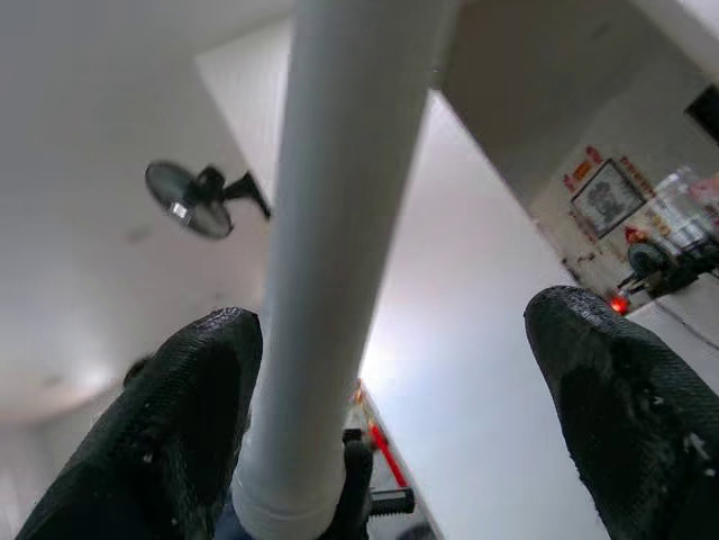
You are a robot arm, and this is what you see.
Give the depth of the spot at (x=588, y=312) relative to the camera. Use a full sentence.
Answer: The z-distance from the camera to the spot at (x=588, y=312) is 82 millimeters.
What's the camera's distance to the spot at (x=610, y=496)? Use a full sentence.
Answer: The spot at (x=610, y=496) lies at roughly 70 millimeters from the camera.
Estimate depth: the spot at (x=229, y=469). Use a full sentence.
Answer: The distance between the lens and the spot at (x=229, y=469) is 82 millimeters.
